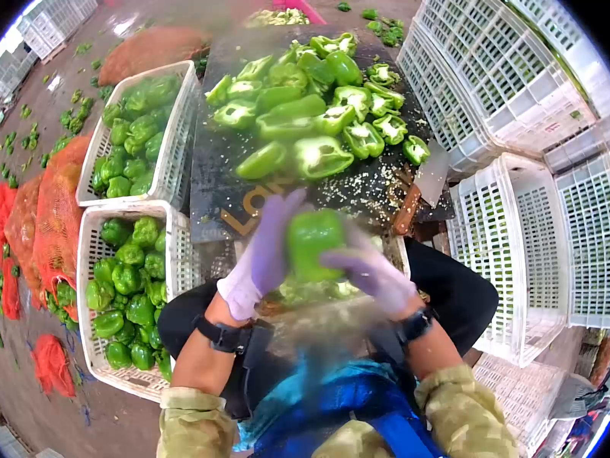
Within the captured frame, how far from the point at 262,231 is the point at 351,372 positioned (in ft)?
0.95

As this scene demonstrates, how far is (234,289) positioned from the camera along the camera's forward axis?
26.6 cm

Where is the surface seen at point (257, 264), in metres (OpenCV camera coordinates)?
(-0.057, 0.041, 0.272)

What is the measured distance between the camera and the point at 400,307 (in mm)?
282

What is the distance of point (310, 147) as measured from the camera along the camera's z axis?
1.458ft

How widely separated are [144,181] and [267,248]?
1.787ft

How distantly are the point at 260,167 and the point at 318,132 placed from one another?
14.6 centimetres

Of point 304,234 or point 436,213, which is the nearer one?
point 304,234

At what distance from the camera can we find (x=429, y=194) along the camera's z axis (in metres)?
0.49

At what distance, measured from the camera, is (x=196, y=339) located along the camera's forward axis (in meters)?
0.25

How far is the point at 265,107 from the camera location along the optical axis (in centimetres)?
48.2

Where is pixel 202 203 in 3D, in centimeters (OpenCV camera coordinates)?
(-21.3, -5.6, 45.6)

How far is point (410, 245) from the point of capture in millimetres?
644

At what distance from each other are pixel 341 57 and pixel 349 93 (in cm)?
12.6

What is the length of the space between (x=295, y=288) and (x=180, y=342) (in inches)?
12.82

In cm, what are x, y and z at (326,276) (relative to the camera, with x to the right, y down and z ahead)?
(2.7, 5.8, 28.6)

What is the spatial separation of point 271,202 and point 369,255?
0.14m

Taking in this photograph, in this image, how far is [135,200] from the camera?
46.6 centimetres

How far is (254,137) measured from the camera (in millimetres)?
489

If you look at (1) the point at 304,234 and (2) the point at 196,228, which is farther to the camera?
(2) the point at 196,228
